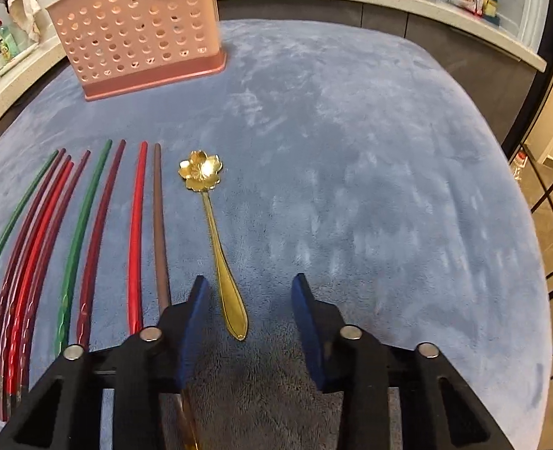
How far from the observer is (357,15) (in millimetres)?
479

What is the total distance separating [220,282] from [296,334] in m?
0.047

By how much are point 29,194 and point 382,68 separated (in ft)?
1.319

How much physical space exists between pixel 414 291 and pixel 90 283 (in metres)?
0.186

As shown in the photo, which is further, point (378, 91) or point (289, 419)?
point (378, 91)

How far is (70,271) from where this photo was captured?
0.424 feet

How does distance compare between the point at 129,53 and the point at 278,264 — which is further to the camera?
the point at 129,53

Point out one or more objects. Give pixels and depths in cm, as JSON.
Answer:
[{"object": "gold flower spoon", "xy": [230, 297], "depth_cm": 13.0}]

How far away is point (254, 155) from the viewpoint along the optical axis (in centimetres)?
18.1

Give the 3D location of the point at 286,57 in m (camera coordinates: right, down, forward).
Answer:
(0.016, -0.196, 0.269)

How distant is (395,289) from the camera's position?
0.130 meters

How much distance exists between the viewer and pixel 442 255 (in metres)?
0.140

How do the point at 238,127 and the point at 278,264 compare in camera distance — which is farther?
the point at 238,127

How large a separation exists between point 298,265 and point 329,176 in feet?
0.214

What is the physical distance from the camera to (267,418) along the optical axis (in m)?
0.099

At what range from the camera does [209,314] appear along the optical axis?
4.95 inches

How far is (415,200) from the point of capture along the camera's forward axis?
160 millimetres

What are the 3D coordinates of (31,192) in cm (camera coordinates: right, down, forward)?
(-22.7, -2.9, 16.8)
